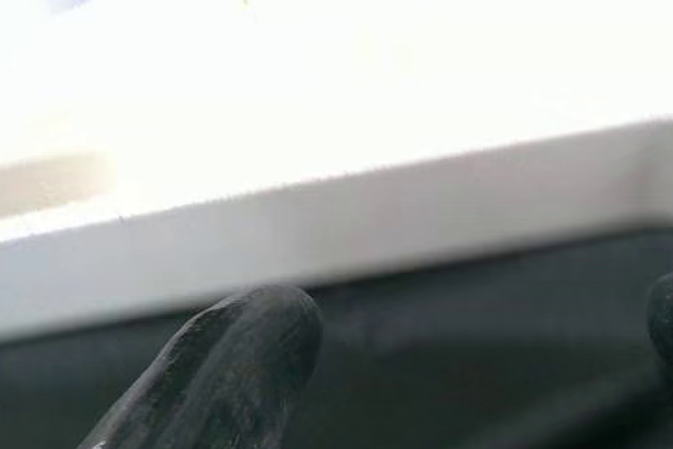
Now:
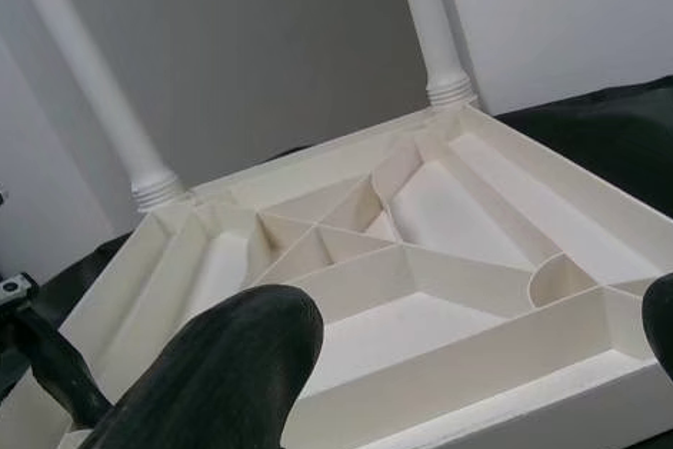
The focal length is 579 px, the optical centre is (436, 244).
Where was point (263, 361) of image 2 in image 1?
on the gripper
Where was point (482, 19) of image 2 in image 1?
out of view
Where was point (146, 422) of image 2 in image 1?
on the gripper
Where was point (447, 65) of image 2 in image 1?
out of view
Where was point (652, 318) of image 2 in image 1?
on the gripper
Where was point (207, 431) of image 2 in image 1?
on the gripper
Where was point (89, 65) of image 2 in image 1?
out of view
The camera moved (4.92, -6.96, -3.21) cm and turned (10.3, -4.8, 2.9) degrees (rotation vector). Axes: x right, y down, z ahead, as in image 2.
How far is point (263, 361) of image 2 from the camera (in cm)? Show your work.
Same point in image 1: it moves with the camera, so can't triangulate
Depth by eye ≈ 7.8 cm
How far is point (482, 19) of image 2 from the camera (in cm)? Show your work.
Same point in image 1: out of view, so can't triangulate
Depth by eye ≈ 58.0 cm
